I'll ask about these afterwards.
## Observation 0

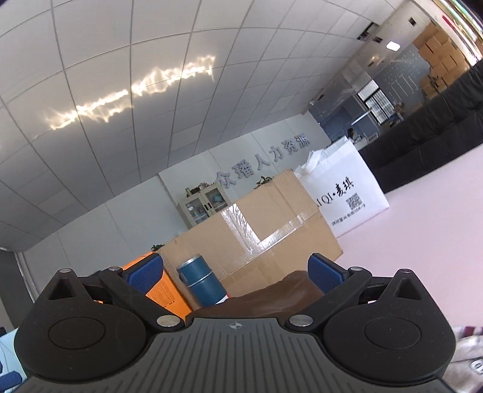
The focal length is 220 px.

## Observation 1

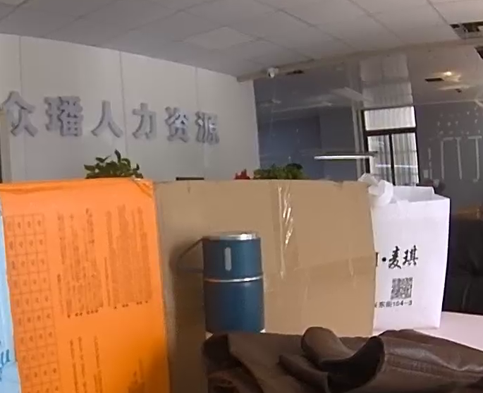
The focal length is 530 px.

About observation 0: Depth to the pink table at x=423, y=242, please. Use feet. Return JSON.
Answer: {"result_ft": 1.0}
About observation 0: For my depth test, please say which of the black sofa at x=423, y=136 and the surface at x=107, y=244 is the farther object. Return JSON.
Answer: {"result": "surface at x=107, y=244"}
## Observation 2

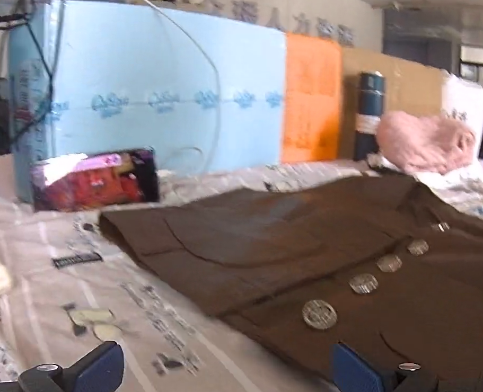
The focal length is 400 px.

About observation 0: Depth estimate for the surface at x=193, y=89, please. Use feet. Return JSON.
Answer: {"result_ft": 8.4}
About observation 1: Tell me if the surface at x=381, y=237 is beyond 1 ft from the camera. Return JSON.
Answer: {"result": true}
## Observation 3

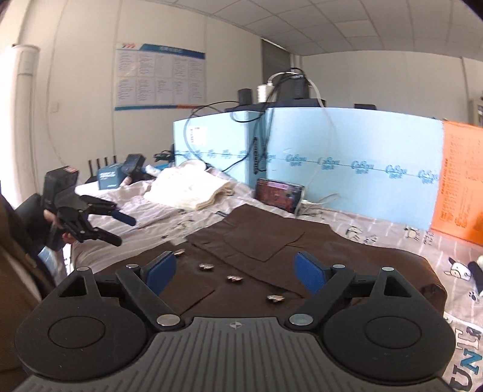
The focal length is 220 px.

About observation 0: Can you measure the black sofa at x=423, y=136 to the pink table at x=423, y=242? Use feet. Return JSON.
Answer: {"result_ft": 4.2}
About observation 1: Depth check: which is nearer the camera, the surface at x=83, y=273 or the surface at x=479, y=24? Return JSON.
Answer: {"result": "surface at x=83, y=273"}
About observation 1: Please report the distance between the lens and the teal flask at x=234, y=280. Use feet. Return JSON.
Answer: {"result_ft": 1.8}
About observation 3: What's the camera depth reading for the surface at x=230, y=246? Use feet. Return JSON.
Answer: {"result_ft": 1.3}
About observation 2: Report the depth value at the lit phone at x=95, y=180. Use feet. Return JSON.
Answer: {"result_ft": 1.5}
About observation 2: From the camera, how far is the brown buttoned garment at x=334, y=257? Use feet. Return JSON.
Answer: {"result_ft": 1.1}
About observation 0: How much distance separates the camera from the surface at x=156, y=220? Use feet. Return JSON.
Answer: {"result_ft": 13.2}
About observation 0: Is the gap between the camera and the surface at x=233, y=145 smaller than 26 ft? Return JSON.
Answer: {"result": true}
